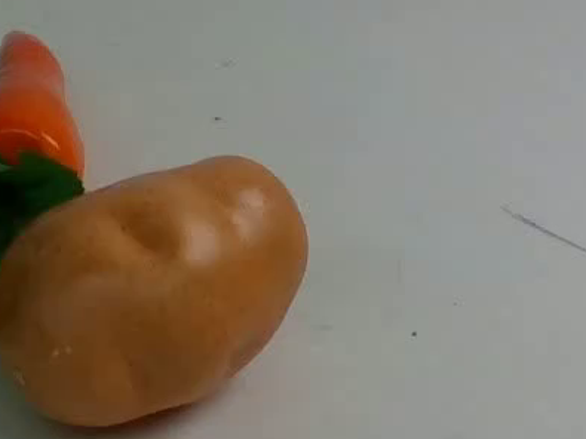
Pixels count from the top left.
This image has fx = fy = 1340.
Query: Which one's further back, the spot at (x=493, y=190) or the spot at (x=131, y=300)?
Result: The spot at (x=493, y=190).
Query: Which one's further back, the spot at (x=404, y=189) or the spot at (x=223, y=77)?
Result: The spot at (x=223, y=77).
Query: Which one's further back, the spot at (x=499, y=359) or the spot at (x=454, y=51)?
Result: The spot at (x=454, y=51).
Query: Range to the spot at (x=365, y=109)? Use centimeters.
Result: 53.0 centimetres.
